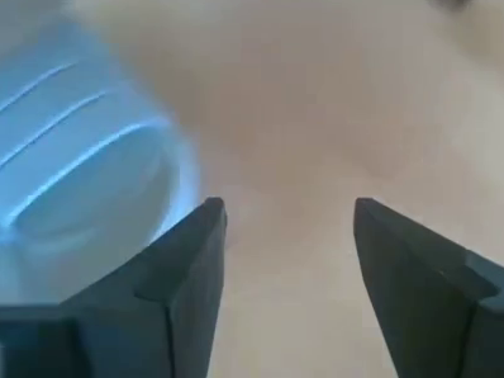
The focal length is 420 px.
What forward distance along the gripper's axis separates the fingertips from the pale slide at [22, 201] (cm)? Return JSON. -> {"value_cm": 7.5}
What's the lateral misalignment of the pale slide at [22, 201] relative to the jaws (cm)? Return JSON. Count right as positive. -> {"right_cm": -12.1}
